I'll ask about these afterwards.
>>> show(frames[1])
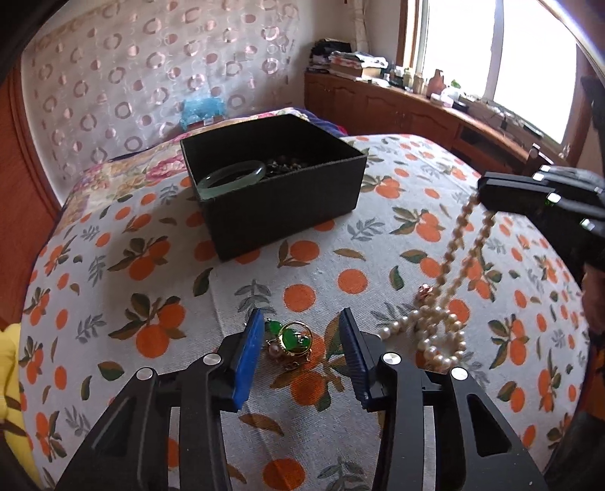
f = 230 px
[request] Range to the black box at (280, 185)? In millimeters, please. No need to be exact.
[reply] 142 millimetres
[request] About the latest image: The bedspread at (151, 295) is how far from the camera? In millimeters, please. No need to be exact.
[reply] 144 millimetres
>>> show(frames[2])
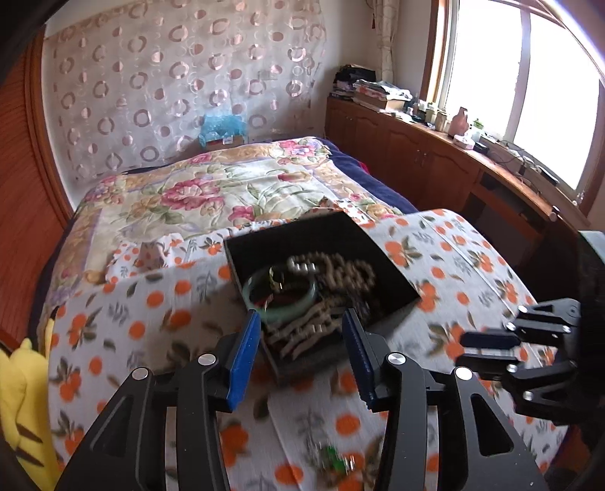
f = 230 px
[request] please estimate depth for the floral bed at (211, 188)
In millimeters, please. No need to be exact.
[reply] 902 millimetres
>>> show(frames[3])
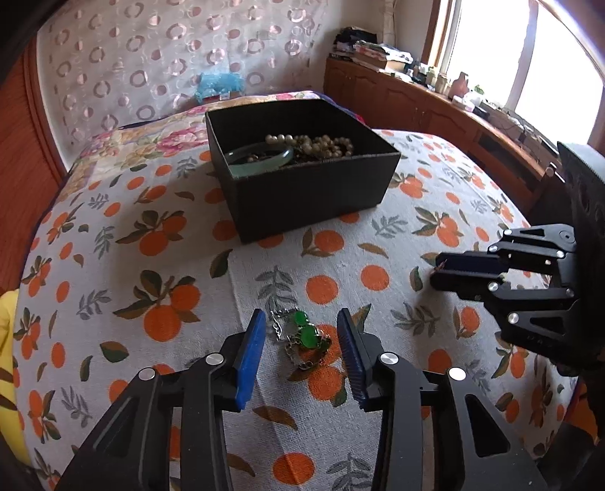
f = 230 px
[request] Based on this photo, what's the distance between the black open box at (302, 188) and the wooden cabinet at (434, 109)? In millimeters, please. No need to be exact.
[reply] 1420 millimetres
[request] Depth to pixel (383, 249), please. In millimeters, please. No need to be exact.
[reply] 171 millimetres
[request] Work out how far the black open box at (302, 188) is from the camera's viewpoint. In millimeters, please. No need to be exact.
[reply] 141 millimetres
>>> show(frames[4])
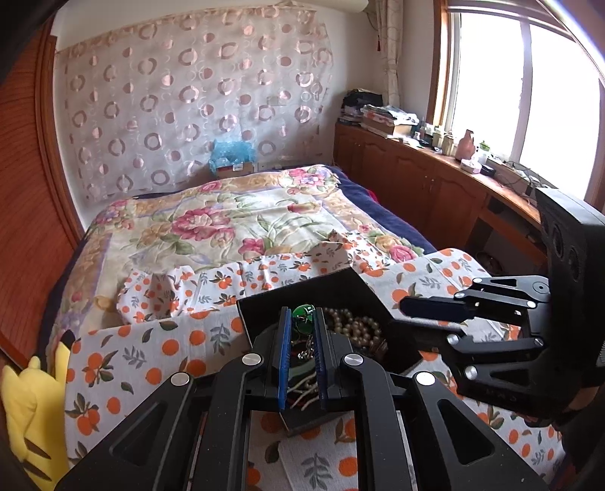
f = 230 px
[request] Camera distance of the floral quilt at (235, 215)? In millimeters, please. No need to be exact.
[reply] 969 millimetres
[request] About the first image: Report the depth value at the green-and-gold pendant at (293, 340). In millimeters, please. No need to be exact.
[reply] 120 millimetres
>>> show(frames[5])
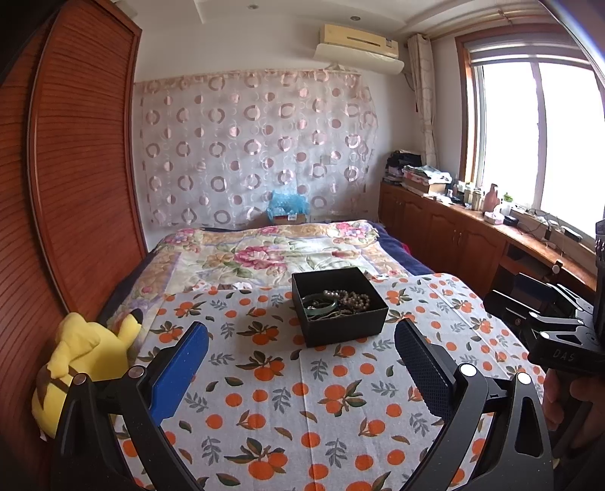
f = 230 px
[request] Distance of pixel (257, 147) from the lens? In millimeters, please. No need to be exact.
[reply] 1899 millimetres
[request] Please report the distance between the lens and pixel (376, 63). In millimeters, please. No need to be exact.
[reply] 1562 millimetres
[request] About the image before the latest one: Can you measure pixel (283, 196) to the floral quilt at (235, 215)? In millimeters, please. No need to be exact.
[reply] 276 millimetres
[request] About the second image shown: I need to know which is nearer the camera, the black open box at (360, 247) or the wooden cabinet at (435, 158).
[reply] the black open box
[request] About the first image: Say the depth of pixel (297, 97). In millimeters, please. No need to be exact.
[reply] 1823 millimetres
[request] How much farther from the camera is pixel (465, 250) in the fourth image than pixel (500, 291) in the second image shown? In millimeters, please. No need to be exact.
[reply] 893 millimetres
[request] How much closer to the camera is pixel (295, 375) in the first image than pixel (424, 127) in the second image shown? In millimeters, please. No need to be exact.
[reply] 1095 millimetres
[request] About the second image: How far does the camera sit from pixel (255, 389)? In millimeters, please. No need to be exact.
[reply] 164 millimetres
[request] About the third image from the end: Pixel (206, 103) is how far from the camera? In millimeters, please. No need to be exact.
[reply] 1337 millimetres
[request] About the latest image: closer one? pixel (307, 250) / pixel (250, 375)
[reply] pixel (250, 375)
